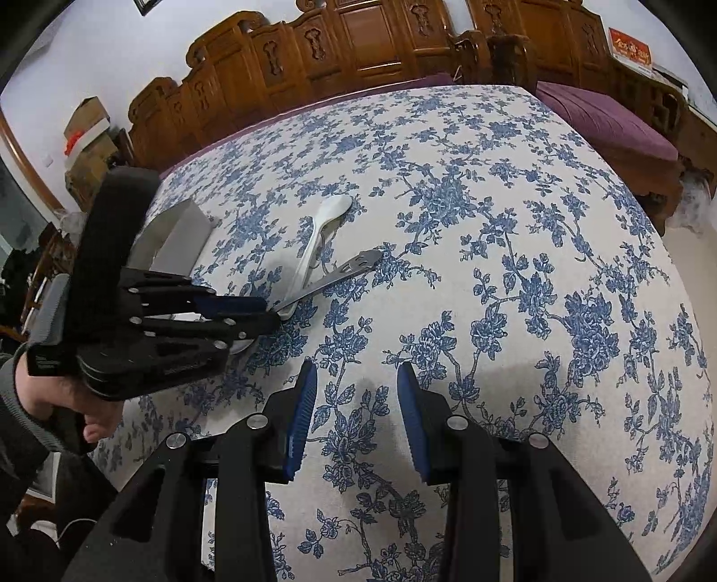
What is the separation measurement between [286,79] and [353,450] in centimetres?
144.1

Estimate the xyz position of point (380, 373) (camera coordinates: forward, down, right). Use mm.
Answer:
(171, 45, 15)

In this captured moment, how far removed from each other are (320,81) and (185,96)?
86.0 centimetres

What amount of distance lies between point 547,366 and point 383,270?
5.52 inches

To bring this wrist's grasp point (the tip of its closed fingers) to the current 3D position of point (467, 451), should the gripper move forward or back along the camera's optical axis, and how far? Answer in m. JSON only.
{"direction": "back", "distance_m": 0.066}

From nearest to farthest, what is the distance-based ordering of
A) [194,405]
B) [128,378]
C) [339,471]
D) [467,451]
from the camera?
[467,451] → [128,378] → [339,471] → [194,405]

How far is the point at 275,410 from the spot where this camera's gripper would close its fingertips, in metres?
0.05

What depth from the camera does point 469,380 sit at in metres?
0.15

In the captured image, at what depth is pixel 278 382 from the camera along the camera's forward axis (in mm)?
188

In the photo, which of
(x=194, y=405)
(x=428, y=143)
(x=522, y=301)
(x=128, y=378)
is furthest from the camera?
(x=428, y=143)

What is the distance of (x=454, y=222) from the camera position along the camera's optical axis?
0.22 metres

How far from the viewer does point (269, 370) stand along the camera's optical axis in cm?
19.6

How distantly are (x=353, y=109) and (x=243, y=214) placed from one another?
0.34 meters

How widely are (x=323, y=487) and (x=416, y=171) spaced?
0.31m

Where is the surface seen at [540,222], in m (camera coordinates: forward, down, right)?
(0.196, -0.069, 0.161)

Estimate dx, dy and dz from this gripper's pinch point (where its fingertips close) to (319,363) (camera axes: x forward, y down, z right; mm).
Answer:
(58, 6, -27)

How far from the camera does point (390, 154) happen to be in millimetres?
316

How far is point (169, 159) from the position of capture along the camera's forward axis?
1.34 m

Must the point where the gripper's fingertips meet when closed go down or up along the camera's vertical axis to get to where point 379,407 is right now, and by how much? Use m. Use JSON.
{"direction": "down", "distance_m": 0.028}

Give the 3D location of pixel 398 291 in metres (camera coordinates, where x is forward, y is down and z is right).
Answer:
(0.201, -0.008, 0.030)

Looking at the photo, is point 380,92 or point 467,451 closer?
point 467,451

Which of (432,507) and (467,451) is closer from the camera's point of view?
(467,451)

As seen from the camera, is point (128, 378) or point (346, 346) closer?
point (128, 378)

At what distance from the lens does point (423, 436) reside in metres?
0.07

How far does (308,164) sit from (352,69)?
974 mm

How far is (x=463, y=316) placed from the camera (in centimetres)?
17.5

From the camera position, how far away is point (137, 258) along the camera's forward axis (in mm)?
321
